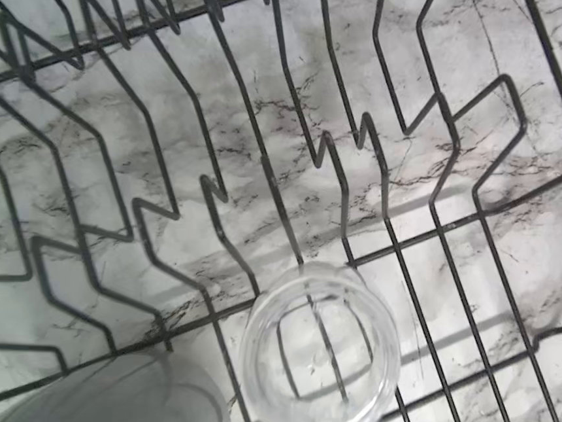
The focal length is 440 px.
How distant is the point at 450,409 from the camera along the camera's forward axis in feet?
0.723

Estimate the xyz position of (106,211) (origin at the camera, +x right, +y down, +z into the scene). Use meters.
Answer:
(-0.093, 0.002, 0.263)

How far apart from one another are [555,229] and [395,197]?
0.098 m

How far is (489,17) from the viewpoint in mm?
258

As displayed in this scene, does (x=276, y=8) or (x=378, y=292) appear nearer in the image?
(x=378, y=292)

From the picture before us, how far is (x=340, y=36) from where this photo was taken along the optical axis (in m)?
0.262

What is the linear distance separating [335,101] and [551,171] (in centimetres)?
13.3

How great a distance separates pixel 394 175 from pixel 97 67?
175mm

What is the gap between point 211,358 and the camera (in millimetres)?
242

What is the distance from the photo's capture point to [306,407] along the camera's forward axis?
233 mm

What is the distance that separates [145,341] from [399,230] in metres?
0.151

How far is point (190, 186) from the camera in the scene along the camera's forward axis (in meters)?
0.260

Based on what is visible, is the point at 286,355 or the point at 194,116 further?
the point at 194,116

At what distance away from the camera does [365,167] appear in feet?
0.823

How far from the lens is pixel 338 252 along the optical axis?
0.244 metres

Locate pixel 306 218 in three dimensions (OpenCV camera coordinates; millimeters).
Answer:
(16, 5, 250)

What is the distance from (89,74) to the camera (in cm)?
27.5

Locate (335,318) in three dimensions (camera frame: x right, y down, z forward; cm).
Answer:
(3.2, 5.7, 23.9)

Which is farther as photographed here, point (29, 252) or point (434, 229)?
point (29, 252)

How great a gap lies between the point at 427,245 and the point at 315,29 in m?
0.133

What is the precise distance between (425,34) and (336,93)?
0.063 meters
